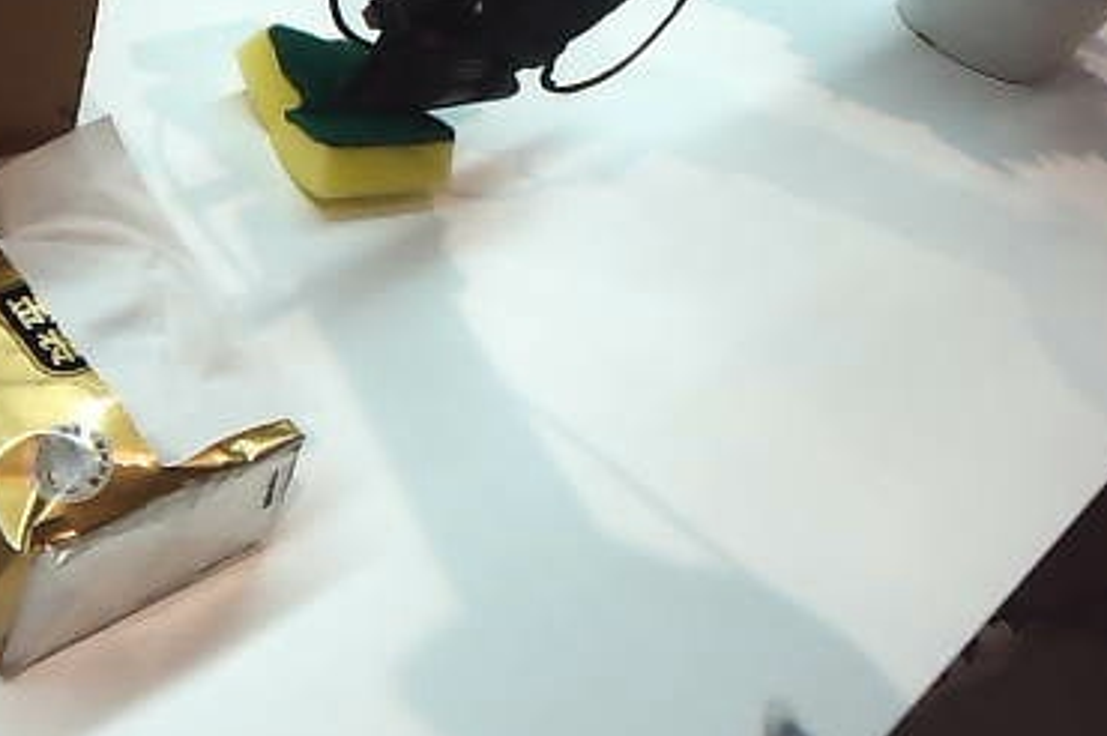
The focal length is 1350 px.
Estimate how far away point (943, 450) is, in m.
0.60
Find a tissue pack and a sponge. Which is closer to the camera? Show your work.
Tissue pack: at (16, 468), depth: about 38.2 cm
Sponge: at (348, 154), depth: about 59.1 cm
Compare the depths: 38.2 < 59.1
Closer to the camera: tissue pack
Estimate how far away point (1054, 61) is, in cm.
92.3
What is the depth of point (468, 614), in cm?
46.1
